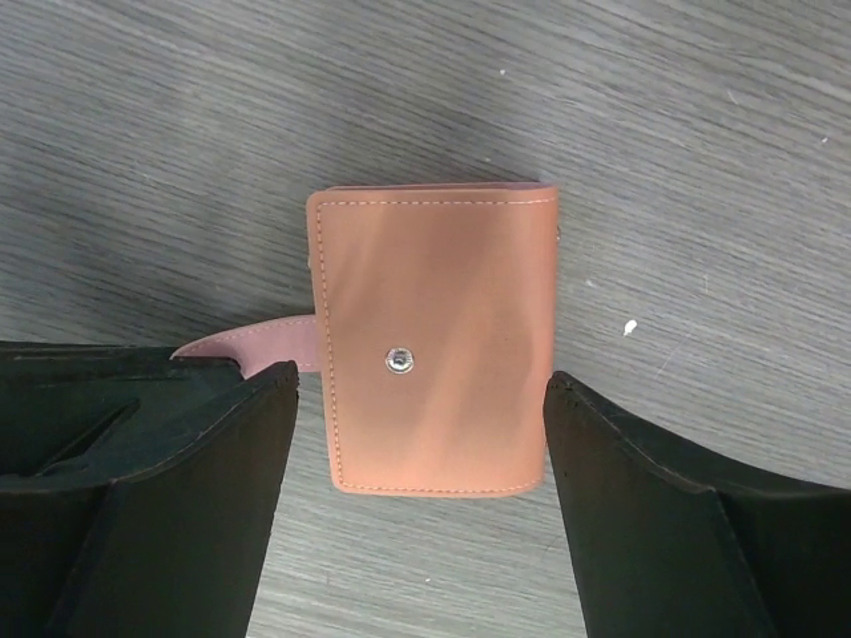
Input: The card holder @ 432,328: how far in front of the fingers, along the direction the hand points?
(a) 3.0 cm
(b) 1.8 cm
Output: b
